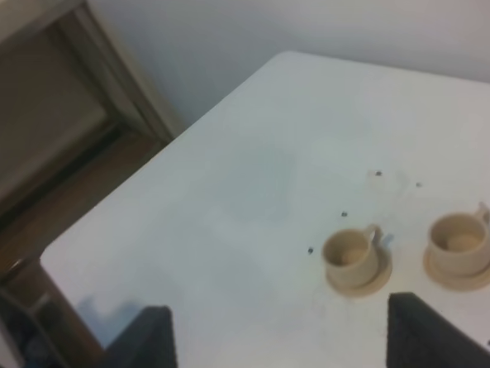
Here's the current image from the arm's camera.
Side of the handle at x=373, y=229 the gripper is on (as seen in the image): left
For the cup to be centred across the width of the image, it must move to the left.
